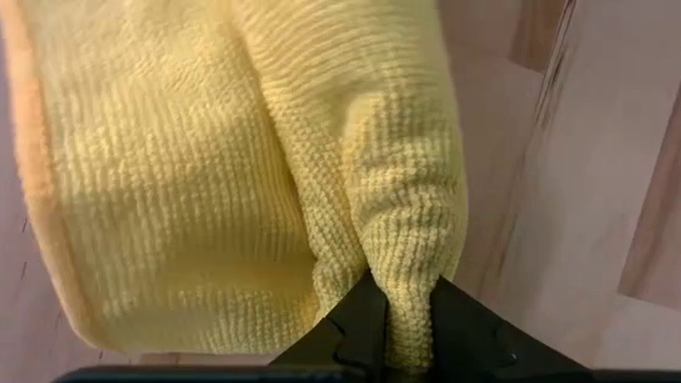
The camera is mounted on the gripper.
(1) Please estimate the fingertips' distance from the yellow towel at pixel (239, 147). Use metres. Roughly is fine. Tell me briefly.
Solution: Measured from the fingertips, the yellow towel at pixel (239, 147) is 0.06 m away.
